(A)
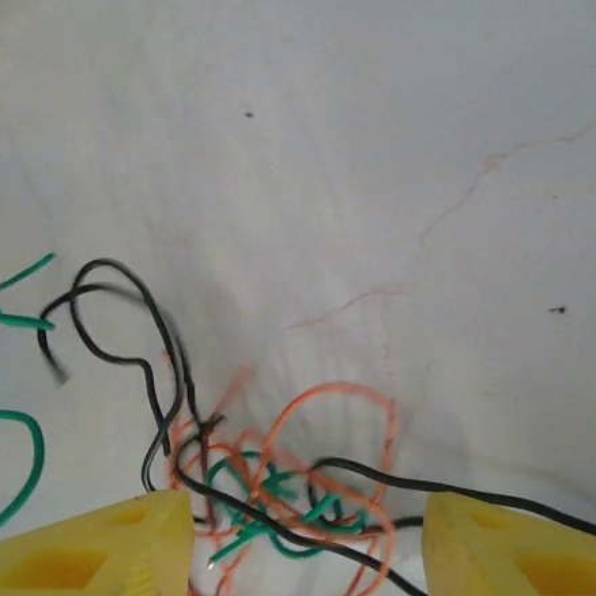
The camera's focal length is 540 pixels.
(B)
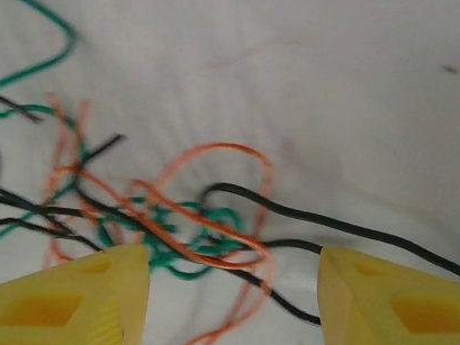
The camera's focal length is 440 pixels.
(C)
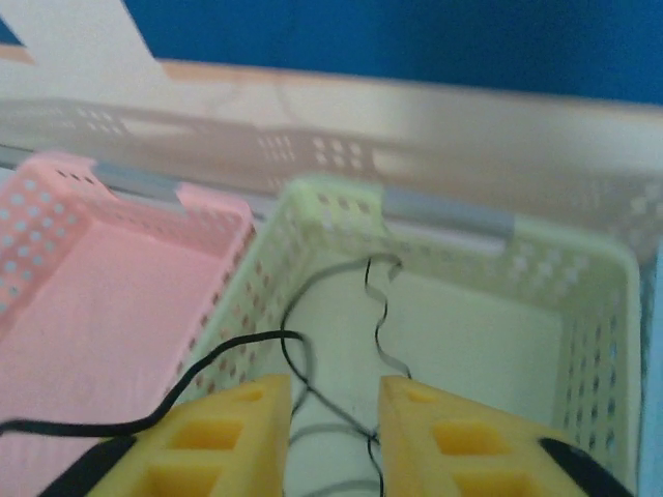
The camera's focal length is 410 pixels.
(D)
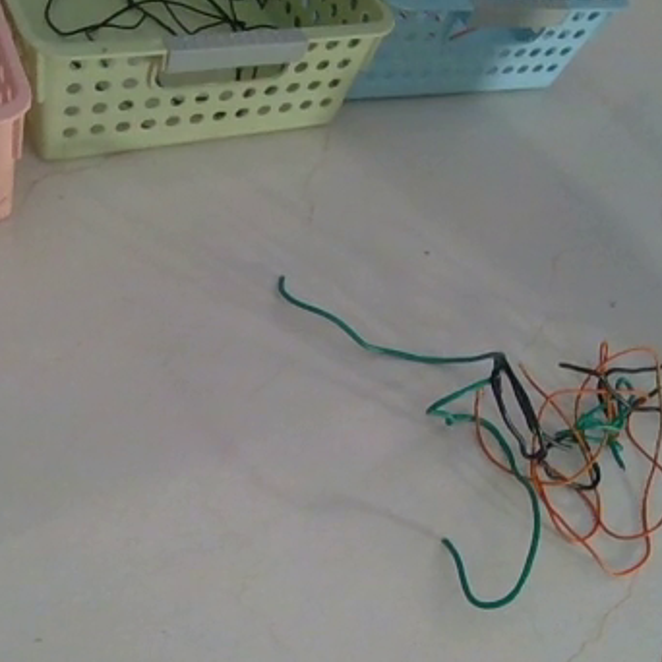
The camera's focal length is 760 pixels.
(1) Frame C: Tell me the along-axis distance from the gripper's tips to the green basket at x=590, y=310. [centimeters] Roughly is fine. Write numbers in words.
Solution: Thirteen centimetres
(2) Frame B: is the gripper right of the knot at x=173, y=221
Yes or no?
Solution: Yes
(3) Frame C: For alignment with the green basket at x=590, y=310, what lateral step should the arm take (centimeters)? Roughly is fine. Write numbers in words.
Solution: Right by fifteen centimetres
